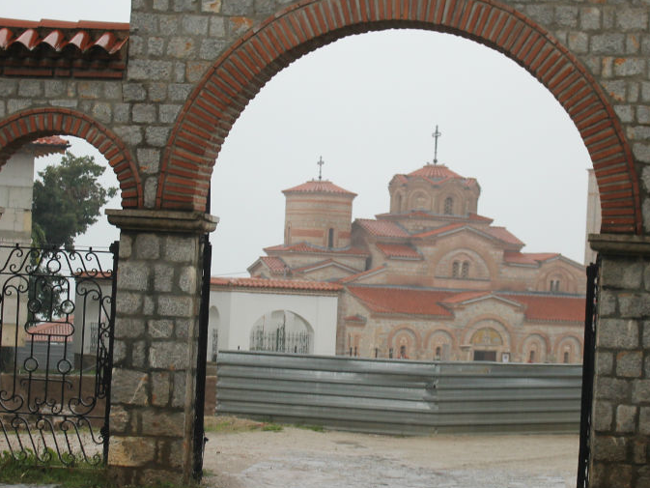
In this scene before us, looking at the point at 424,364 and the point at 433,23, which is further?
the point at 424,364

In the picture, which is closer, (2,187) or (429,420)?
(429,420)

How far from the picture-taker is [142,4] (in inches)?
406

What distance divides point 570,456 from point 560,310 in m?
45.1

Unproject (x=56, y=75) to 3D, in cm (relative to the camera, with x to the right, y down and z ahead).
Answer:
(-244, -153, 1033)

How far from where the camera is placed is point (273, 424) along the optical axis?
60.0ft

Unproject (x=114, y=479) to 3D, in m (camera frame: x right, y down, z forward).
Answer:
(-1.91, 2.14, 10.16)

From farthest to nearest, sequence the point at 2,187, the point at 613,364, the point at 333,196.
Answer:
1. the point at 333,196
2. the point at 2,187
3. the point at 613,364

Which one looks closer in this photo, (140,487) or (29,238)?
(140,487)

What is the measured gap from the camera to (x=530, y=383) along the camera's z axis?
18987 millimetres

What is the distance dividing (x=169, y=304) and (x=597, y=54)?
14.5 feet

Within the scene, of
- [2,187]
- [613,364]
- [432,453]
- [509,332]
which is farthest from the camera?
[509,332]

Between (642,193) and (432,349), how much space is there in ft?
160

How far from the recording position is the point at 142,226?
10.2 metres

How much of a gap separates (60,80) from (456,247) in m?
54.5

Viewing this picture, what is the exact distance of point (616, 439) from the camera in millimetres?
9569

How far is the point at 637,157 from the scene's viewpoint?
9653 mm

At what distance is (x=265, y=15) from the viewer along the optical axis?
401 inches

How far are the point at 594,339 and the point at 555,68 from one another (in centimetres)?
245

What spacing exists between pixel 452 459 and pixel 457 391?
3.11 m

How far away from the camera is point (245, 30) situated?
10.2 m

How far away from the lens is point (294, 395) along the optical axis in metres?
18.7

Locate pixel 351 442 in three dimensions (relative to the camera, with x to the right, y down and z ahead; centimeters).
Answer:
(40, 303, 1699)
